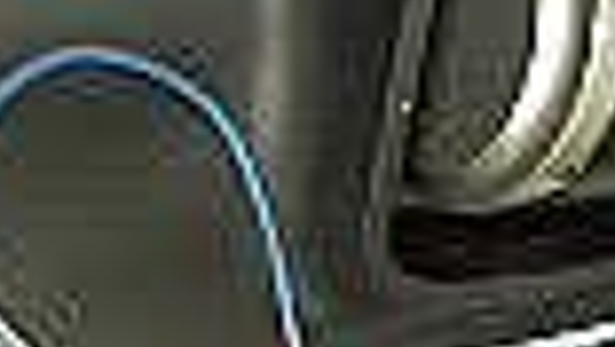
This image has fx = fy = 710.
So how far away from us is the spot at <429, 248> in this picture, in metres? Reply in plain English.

The spot at <429, 248> has a depth from the camera of 0.299 metres.

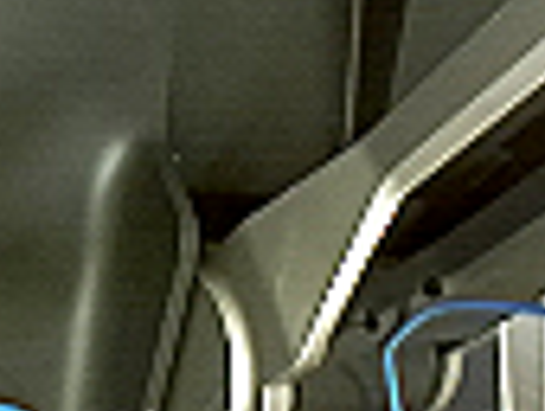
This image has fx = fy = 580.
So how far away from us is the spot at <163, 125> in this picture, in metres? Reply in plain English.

The spot at <163, 125> has a depth from the camera of 0.301 metres.

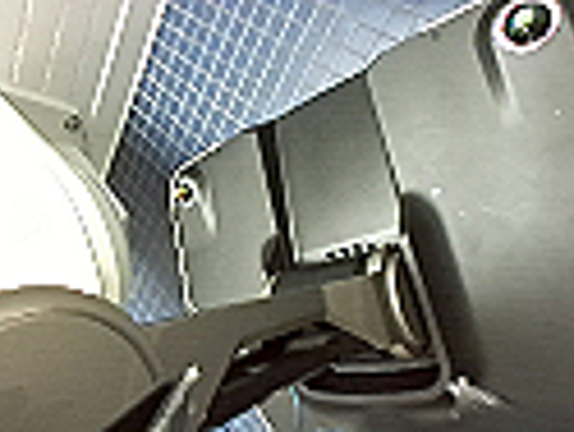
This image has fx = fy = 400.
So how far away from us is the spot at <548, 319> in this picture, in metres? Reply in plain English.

The spot at <548, 319> has a depth from the camera of 0.410 metres.

